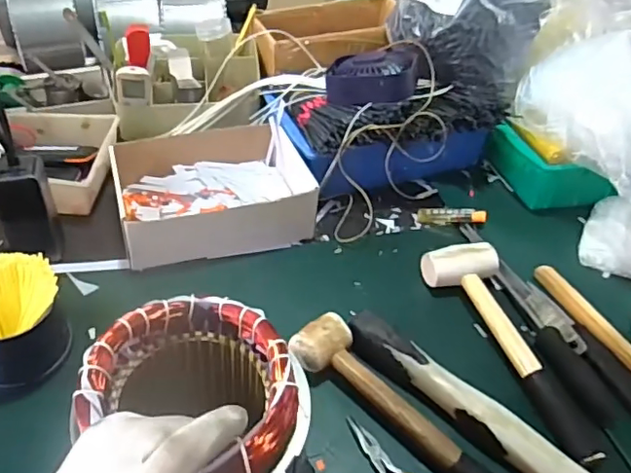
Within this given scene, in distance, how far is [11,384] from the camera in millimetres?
507

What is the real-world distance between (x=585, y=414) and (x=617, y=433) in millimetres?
30

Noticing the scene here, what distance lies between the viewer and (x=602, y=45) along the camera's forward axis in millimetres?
746

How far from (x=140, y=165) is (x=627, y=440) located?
25.47 inches

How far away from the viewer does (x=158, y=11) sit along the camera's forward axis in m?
0.924

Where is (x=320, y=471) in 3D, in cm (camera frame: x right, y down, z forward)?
(0.3, 20.6, 49.0)

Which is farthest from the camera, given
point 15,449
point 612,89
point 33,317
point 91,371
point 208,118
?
point 208,118

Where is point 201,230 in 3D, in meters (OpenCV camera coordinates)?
(-0.140, -0.008, 0.659)

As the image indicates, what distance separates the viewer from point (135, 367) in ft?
1.274

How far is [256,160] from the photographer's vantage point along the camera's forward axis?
82.6 cm

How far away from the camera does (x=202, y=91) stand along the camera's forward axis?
0.849 meters

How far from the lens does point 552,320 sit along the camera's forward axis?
0.629 metres

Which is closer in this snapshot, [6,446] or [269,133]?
[6,446]

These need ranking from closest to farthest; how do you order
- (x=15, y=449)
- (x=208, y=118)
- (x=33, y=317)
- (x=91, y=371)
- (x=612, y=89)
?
1. (x=91, y=371)
2. (x=15, y=449)
3. (x=33, y=317)
4. (x=612, y=89)
5. (x=208, y=118)

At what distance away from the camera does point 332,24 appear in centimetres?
101.7

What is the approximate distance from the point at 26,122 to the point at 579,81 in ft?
2.566

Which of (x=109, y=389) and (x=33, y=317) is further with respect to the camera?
(x=33, y=317)

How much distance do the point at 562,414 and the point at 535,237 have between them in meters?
0.285

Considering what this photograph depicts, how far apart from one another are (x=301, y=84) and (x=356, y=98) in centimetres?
11.5

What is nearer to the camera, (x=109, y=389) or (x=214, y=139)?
(x=109, y=389)

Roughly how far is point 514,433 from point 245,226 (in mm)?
362

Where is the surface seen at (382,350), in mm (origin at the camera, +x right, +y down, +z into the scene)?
(65, 114, 561)

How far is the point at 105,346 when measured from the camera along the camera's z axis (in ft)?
1.191
